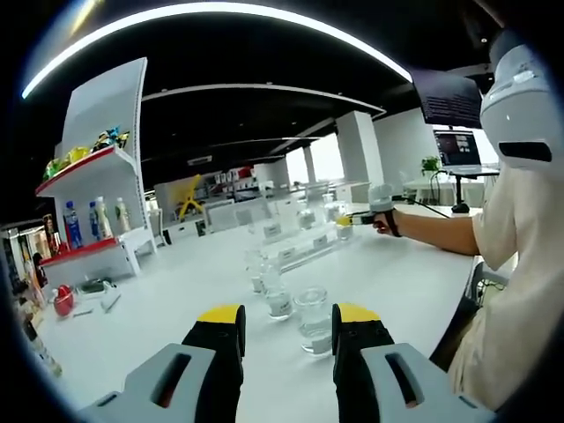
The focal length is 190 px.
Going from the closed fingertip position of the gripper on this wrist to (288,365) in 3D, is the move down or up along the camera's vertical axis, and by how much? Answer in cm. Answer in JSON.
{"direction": "down", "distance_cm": 13.8}

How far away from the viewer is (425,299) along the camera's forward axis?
0.223 metres

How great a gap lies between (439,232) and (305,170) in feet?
17.759

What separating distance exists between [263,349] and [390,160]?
226.71 inches

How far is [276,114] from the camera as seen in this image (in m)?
3.950

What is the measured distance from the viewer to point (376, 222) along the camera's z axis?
1.637 feet

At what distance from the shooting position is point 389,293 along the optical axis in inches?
10.88

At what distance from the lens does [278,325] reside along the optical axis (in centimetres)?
26.4

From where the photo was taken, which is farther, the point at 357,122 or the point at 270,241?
the point at 357,122

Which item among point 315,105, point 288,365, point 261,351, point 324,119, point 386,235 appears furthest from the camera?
point 324,119

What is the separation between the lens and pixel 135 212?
75.5 cm

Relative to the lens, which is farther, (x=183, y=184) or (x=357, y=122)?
(x=183, y=184)

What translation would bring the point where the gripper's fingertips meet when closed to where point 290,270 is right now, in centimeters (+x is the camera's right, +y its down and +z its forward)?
(0.9, 9.2, 33.7)

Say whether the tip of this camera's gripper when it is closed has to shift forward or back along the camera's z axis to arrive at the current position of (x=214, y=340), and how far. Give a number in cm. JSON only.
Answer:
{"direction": "back", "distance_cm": 6.0}

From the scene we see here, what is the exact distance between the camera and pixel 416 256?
0.369m

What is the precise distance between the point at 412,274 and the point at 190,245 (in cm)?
103.1

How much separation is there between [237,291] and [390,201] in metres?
0.460

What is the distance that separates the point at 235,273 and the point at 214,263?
150mm

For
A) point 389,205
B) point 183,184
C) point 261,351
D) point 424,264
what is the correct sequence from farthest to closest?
1. point 183,184
2. point 389,205
3. point 424,264
4. point 261,351

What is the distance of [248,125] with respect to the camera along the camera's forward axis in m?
4.241

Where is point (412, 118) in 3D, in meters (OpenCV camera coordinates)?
(3.371, -2.606, 3.694)

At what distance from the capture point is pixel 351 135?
169.38 inches

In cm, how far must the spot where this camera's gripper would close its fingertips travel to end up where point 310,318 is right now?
9.2

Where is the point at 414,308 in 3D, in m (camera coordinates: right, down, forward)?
(0.197, 0.146, 0.214)

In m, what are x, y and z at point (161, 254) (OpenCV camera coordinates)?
(-0.684, 0.212, 0.828)

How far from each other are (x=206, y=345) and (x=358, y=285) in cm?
33.0

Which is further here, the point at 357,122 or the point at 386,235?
the point at 357,122
